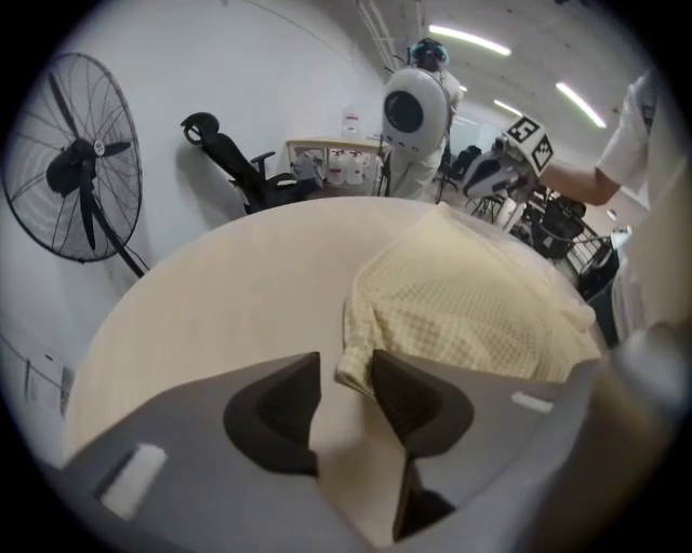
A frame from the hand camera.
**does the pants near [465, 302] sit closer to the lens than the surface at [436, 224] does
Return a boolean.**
True

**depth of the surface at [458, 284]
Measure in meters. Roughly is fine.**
0.16 m

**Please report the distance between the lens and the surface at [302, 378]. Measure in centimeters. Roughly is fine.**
7 cm

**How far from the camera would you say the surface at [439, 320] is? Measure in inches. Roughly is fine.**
5 in

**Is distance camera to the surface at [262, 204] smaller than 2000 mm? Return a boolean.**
True

